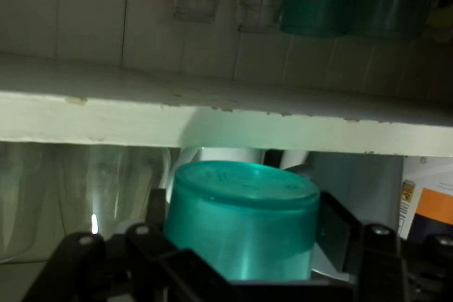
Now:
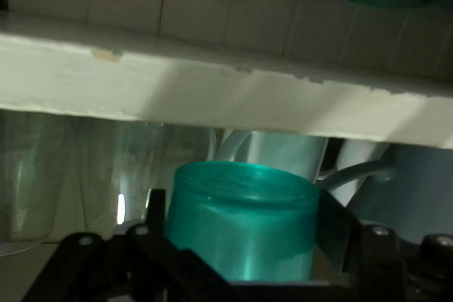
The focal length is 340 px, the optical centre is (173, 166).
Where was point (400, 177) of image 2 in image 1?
[317, 178]
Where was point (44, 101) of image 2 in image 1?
[33, 134]
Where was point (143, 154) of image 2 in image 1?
[111, 171]
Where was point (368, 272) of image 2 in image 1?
on the gripper
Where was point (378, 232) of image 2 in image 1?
on the gripper
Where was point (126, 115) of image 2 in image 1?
[93, 141]
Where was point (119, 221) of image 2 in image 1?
[93, 230]
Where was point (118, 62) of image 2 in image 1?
[84, 106]
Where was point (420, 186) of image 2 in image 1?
[332, 183]
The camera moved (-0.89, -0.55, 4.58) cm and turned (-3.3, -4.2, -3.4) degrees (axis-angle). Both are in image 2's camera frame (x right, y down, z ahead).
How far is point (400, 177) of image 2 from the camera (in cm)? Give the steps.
In image 1: (317, 178)
Lens distortion: small
Without the rotation = (317, 178) rotated by (3.3, 4.2, 3.4) degrees = (347, 168)
Disparity in x = 347 − 400 = -53 px
Pixels from centre = 347 − 173 = 174 px
Depth = (focal length × move right − pixels from centre × move ahead) ÷ disparity = (340 × (-0.89) − 174 × 4.58) ÷ (-53) = (-302.6 − 796.92) ÷ (-53) = -1099.52 ÷ (-53) = 20.7 cm
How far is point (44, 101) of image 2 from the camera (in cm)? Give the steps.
In image 1: (33, 134)
Lens distortion: small
Without the rotation = (33, 134) rotated by (3.3, 4.2, 3.4) degrees = (63, 108)
Disparity in x = 63 − 44 = 19 px
Pixels from centre = 63 − 173 = -110 px
Depth = (focal length × move right − pixels from centre × move ahead) ÷ disparity = (340 × (-0.89) − (-110) × 4.58) ÷ 19 = (-302.6 − (-503.8)) ÷ 19 = 201.2 ÷ 19 = 10.6 cm
